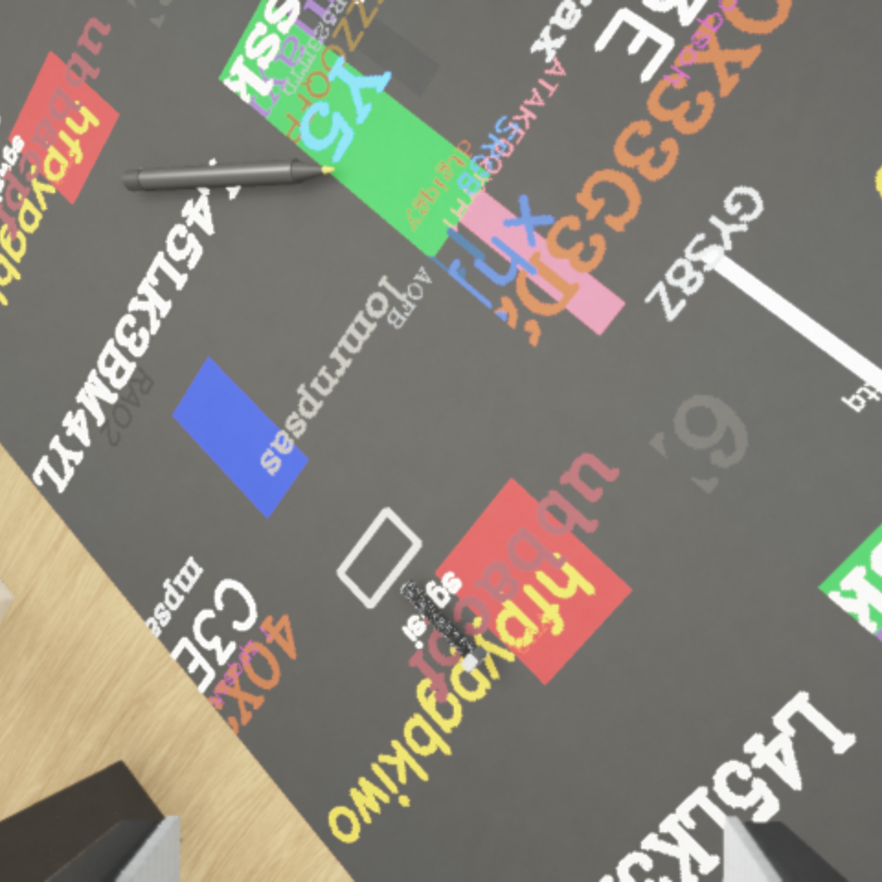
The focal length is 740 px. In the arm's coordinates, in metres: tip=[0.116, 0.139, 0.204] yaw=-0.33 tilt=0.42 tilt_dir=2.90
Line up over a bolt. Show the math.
Bolt: pixel (445, 627)
Spot straight below the gripper: (633, 630)
Error right in the picture ≈ -0.063 m
Error up in the picture ≈ -0.006 m
Picture right, in the arm's axes = (cos(yaw), sin(yaw)) = (cos(-0.33), sin(-0.33)) = (0.946, -0.324)
Picture up, in the arm's axes = (-sin(yaw), cos(yaw)) = (0.324, 0.946)
Move = error right * picture right + error up * picture up = -0.063 * (0.946, -0.324) + (-0.006) * (0.324, 0.946) = (-0.062, 0.015) m
Target = tip + move = (0.116, 0.139) + (-0.062, 0.015) = (0.054, 0.154) m
Distance to move = sqrt((-0.062)^2 + 0.015^2) = 0.064 m
Lined up already (within 0.02 m)? 0.064 >= 0.02, so no
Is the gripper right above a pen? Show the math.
Pen: pixel (223, 175)
Spot straight below the gripper: (633, 630)
Error right in the picture ≈ -0.159 m
Error up in the picture ≈ 0.158 m
Picture right, in the arm's axes = (cos(yaw), sin(yaw)) = (cos(-0.33), sin(-0.33)) = (0.946, -0.324)
Picture up, in the arm's axes = (-sin(yaw), cos(yaw)) = (0.324, 0.946)
Move = error right * picture right + error up * picture up = -0.159 * (0.946, -0.324) + 0.158 * (0.324, 0.946) = (-0.099, 0.201) m
Target = tip + move = (0.116, 0.139) + (-0.099, 0.201) = (0.017, 0.340) m
Distance to move = sqrt((-0.099)^2 + 0.201^2) = 0.224 m
Lined up (within 0.02 m)? 0.224 >= 0.02, so no
